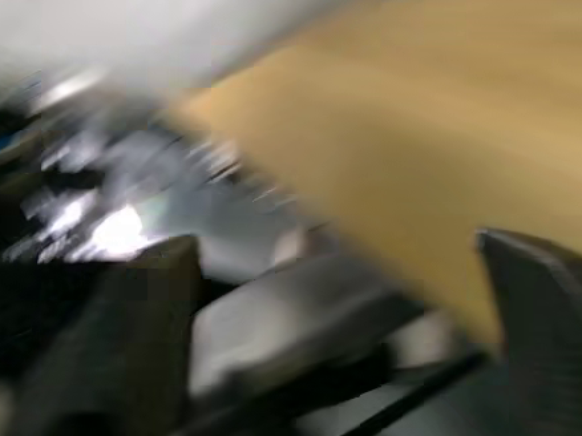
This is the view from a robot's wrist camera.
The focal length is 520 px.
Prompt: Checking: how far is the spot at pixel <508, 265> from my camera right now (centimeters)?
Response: 9.0

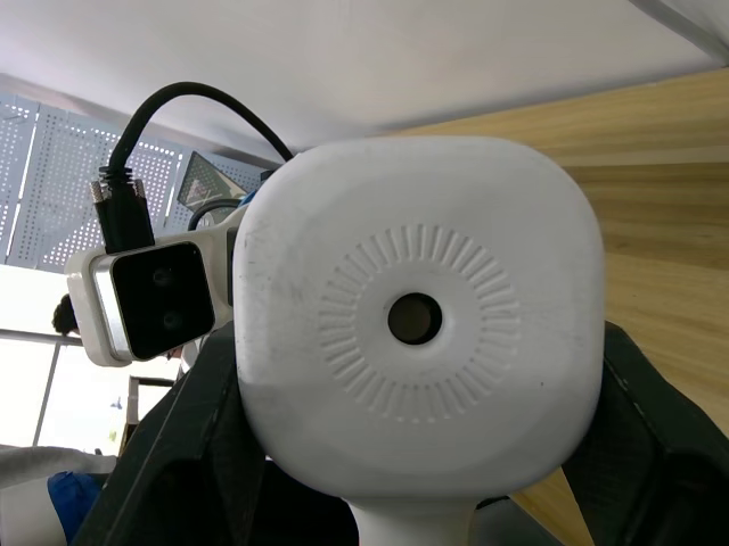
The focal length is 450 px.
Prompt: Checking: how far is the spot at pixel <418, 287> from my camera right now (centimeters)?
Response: 7.0

